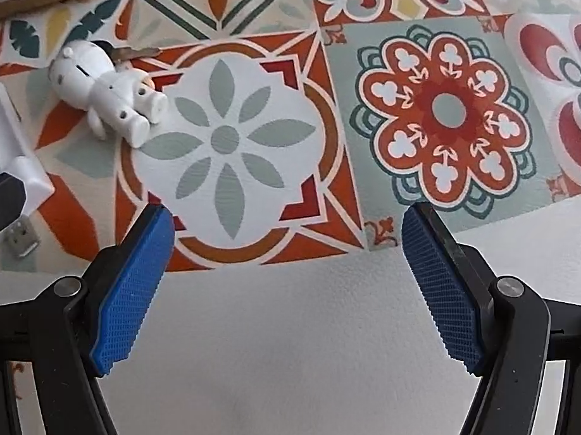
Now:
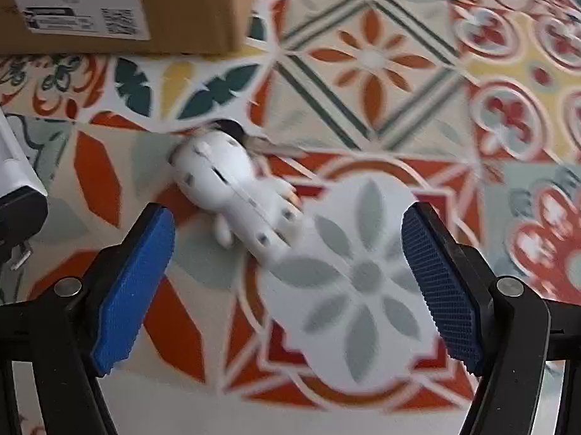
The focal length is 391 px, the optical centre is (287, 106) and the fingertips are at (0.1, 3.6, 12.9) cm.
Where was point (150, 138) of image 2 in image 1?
[39, 71]
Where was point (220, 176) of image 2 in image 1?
[83, 71]
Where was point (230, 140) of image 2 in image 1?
[90, 45]
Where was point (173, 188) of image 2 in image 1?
[60, 104]
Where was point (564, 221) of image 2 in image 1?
[420, 68]
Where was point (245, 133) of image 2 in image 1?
[112, 47]
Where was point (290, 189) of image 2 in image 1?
[148, 77]
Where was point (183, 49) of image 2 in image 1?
out of view
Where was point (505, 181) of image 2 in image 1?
[348, 40]
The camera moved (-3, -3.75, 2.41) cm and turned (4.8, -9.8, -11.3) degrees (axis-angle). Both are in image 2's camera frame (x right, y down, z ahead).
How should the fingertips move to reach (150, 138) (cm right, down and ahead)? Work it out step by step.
Same point in image 1: (39, 71)
Lens distortion: too large to triangulate
Depth ~ 16.5 cm
Right of the camera ~ -6.1 cm
Down from the camera ~ 1.4 cm
From the fingertips = (right, down, depth) - fingertips = (-6.1, 1.4, 16.5) - (0.1, 3.6, 12.9) = (-6.2, -2.2, 3.6) cm
If I closed now, would that point be between the fingertips? no
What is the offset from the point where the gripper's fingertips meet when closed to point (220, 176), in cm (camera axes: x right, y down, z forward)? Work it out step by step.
Same point in image 1: (83, 71)
Lens distortion: too large to triangulate
Depth ~ 12.4 cm
Right of the camera = (x - centre x) * depth / focal length = (220 - 287) * 12.4 / 391 = -2.1 cm
Down from the camera = (y - centre y) * depth / focal length = (176 - 106) * 12.4 / 391 = 2.2 cm
From the fingertips = (right, down, depth) - fingertips = (-2.1, 2.2, 12.4) - (0.1, 3.6, 12.9) = (-2.2, -1.4, -0.5) cm
If I closed now, would that point be between the fingertips? maybe
